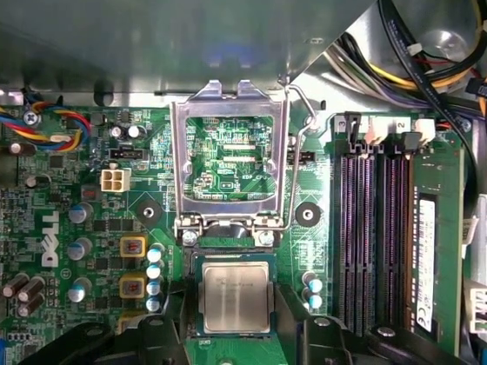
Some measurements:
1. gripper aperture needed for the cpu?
Around 0.029 m.
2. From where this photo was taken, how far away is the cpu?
Around 0.155 m.
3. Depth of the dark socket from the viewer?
Around 0.155 m.
